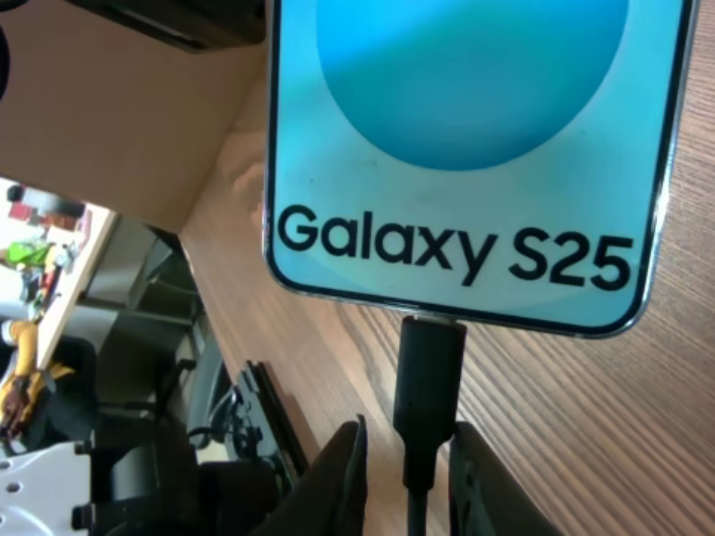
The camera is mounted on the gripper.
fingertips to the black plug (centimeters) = 2
